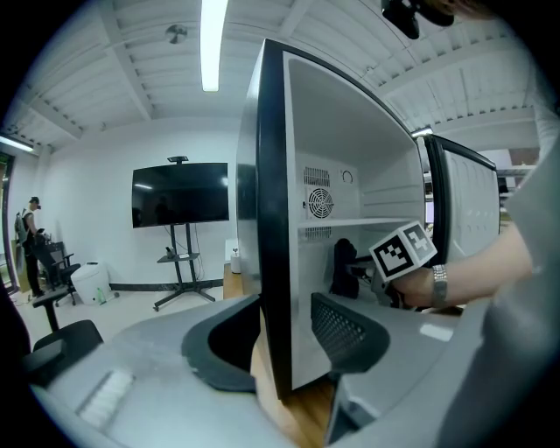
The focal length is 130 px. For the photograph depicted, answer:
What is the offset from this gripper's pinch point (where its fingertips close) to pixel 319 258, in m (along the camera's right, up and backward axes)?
(0.092, -0.036, -0.257)

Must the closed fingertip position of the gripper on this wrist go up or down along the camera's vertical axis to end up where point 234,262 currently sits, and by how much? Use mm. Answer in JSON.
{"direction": "down", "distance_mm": 124}

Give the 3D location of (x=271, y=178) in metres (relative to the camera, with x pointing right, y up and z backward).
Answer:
(-0.010, 0.038, -0.099)

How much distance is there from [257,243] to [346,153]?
36.6 centimetres

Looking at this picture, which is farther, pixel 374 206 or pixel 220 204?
pixel 220 204

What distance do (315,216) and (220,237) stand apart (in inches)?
71.18

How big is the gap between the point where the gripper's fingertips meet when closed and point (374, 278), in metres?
0.18

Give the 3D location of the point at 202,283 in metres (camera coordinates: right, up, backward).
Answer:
(-1.240, -0.851, -1.718)

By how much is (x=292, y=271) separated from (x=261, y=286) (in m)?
0.03

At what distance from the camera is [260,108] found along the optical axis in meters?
0.10

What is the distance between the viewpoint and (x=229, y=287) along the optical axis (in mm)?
490

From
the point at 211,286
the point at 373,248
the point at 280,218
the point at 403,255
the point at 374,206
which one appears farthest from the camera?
the point at 211,286

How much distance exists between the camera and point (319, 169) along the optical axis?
1.143 feet

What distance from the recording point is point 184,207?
1288mm

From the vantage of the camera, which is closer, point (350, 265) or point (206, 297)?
point (350, 265)

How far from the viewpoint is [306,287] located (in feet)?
1.16

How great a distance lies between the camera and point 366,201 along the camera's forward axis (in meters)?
0.39

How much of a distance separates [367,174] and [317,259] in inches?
12.38

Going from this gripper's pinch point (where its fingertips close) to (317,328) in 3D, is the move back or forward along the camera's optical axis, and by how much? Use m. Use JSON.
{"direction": "back", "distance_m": 0.021}

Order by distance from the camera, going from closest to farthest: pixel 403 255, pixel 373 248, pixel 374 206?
pixel 403 255 → pixel 373 248 → pixel 374 206

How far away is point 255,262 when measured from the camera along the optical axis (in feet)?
0.33

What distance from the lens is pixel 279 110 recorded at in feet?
0.27

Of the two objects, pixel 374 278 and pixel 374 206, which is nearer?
pixel 374 278

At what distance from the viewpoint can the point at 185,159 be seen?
134.9 centimetres

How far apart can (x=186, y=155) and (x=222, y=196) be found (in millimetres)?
1066

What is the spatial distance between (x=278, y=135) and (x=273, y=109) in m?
0.03

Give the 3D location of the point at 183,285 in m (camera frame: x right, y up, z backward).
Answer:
(-1.542, -0.884, -1.624)
